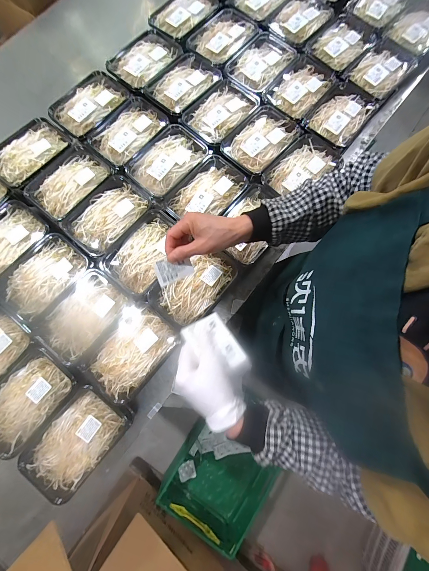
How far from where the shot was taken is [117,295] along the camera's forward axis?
1.665 ft

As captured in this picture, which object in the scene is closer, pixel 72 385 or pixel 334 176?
pixel 334 176

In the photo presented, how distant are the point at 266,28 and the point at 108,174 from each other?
0.607 meters

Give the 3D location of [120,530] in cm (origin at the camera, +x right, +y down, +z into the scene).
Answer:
(-32.5, 84.8, 83.4)

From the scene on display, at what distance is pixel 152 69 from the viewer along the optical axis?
2.058 ft

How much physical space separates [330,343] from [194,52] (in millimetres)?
815

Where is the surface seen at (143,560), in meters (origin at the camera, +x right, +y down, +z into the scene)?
(-0.215, 0.838, 0.736)

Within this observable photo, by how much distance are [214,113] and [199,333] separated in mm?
550

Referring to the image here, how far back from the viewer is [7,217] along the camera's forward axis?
550 mm

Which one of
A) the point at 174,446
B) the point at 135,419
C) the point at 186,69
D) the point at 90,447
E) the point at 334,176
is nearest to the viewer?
the point at 334,176

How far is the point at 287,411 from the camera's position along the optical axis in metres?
0.339

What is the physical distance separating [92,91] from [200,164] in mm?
350

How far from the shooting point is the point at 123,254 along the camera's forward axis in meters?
0.521

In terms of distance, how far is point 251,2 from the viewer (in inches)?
27.19

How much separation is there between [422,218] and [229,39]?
78.6cm

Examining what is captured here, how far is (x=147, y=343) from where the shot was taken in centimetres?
47.9

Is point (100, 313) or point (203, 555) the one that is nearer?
point (100, 313)

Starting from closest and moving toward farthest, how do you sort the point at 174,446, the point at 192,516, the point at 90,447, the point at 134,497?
the point at 90,447
the point at 134,497
the point at 192,516
the point at 174,446

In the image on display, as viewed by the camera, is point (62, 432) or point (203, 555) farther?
point (203, 555)

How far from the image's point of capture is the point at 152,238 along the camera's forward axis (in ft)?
1.742

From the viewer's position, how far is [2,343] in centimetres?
47.5

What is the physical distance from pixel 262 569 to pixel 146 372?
144.3 cm

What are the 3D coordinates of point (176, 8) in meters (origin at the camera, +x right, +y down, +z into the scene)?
(-0.112, -0.805, 0.701)
